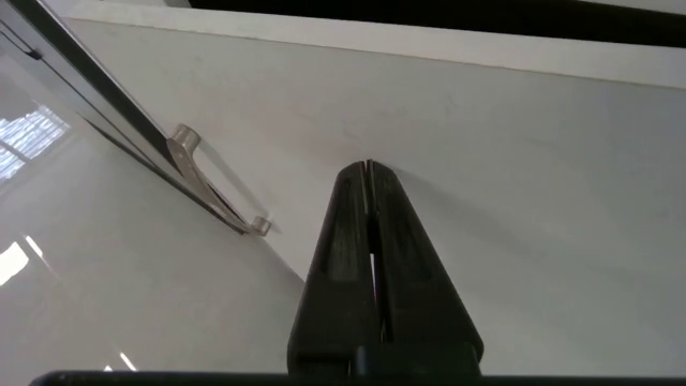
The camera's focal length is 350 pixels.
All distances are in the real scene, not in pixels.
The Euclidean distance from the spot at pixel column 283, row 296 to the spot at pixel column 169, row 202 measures 20.4 in.
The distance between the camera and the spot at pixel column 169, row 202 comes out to 43.4 in.
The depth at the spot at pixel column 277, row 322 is 32.8 in.
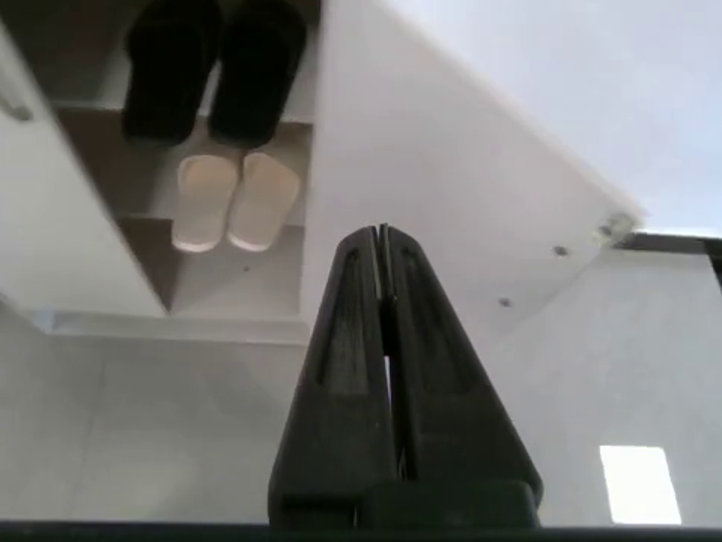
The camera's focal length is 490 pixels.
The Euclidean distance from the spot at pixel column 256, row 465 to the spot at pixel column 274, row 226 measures 18.5 in.
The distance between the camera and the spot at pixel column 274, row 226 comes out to 29.1 in.
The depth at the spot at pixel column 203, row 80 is 22.1 in.
